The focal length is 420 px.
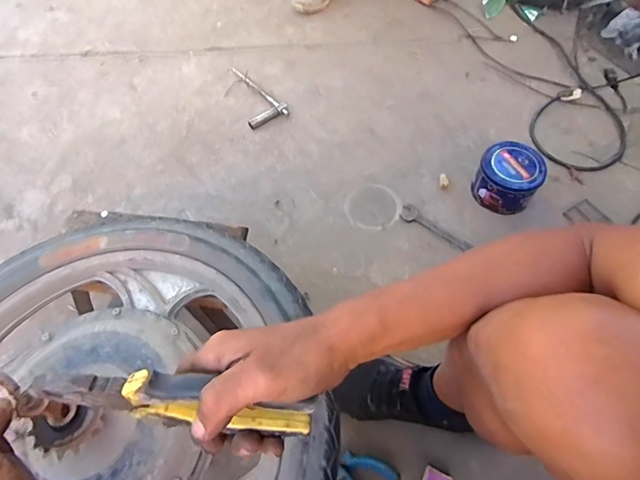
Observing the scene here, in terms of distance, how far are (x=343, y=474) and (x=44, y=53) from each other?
1.242 m

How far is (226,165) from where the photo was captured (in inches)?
37.21

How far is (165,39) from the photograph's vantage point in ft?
3.733

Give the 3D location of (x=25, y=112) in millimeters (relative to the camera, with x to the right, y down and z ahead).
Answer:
(-723, -316, 1004)

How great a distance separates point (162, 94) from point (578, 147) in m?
0.987

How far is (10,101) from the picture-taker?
101.7 cm

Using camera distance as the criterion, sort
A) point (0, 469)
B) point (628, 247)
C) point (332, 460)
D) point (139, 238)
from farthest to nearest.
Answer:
point (139, 238)
point (332, 460)
point (628, 247)
point (0, 469)

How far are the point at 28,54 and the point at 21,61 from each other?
0.096 ft

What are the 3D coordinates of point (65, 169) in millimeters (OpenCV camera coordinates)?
(-566, -160, 923)

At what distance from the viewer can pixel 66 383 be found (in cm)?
28.2

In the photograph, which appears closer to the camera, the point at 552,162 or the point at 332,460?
the point at 332,460

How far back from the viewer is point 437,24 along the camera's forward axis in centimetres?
113.6

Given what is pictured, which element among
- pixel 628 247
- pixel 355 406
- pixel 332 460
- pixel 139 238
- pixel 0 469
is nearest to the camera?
pixel 0 469

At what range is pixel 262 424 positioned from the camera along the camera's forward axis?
0.311m

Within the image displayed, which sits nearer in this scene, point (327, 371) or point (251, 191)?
point (327, 371)

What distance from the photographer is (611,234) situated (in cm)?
33.1

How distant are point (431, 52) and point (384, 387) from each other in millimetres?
893

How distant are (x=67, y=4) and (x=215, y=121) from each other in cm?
67.1

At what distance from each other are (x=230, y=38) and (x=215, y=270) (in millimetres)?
902

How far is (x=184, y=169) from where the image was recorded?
0.932 meters

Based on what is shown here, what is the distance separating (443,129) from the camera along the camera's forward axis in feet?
3.235

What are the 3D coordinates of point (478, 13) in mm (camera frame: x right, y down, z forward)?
(444, -635, 1121)

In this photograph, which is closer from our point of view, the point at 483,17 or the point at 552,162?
the point at 552,162
